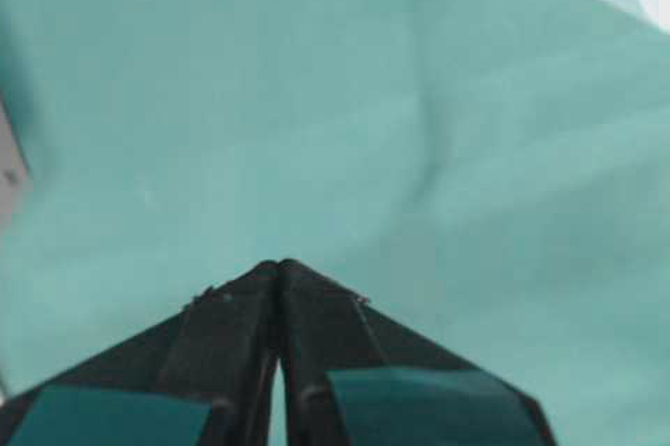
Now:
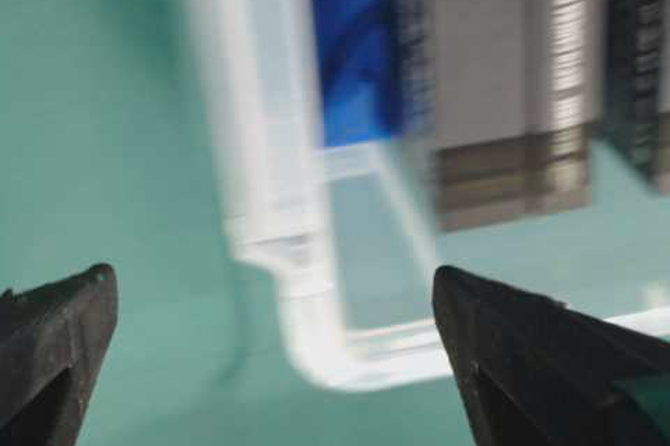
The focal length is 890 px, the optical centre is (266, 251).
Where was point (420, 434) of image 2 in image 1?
[609, 251]
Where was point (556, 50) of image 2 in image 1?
out of view
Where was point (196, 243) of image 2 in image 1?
[393, 36]
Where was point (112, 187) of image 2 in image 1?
out of view
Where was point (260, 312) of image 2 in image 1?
[455, 116]
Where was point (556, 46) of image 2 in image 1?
out of view
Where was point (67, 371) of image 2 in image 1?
on the gripper
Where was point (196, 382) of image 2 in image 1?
[385, 203]
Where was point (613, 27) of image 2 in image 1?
out of view
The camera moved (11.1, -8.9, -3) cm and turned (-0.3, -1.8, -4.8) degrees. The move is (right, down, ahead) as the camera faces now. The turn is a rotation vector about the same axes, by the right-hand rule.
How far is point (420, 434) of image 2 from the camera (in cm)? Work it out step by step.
In image 1: (609, 251)
Lens distortion: small
Without the rotation = (609, 251) rotated by (0.3, 1.8, 4.8) degrees = (640, 277)
Shift in x = 640 − 420 = 220 px
Pixels from centre = 640 − 266 = 374 px
Depth = (focal length × move right − pixels from centre × move ahead) / shift = (890 × 11.1 − 374 × (-3)) / 220 = (9879 − (-1122)) / 220 = 11001 / 220 = 50.0 cm
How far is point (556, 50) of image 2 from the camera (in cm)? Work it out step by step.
In image 1: out of view, so can't triangulate
Depth ≈ 27.8 cm
